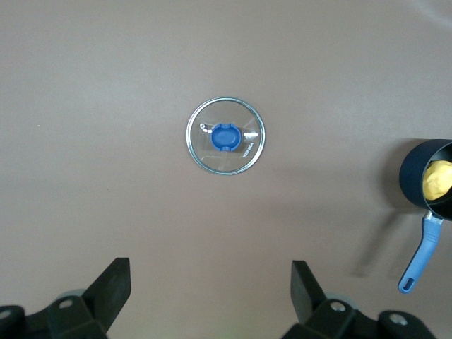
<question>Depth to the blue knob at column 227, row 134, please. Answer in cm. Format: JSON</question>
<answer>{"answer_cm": 54.9}</answer>
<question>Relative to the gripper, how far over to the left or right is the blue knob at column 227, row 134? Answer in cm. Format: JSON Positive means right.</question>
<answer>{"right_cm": 0.7}</answer>
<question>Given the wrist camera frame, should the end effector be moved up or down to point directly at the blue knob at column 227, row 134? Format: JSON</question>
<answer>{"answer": "up"}</answer>
